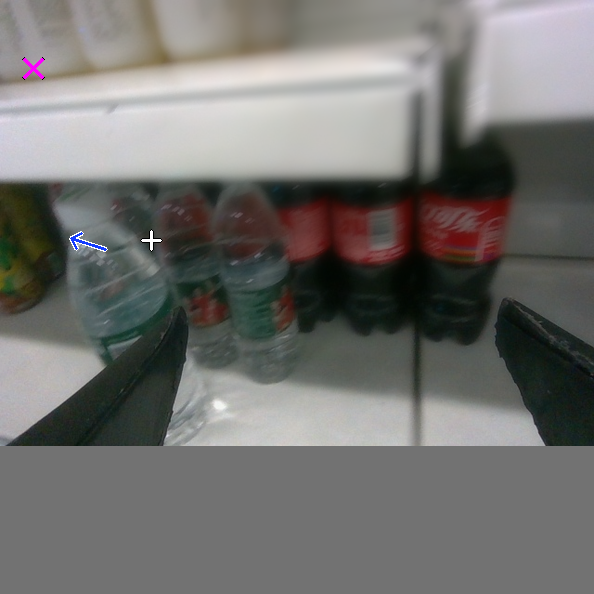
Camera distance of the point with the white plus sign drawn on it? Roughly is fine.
33 centimetres, roughly.

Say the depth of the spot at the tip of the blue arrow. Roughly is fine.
Maybe 24 centimetres.

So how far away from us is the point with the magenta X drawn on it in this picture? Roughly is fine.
Its depth is about 32 centimetres.

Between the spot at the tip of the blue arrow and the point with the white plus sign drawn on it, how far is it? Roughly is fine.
It comes to 10 centimetres.

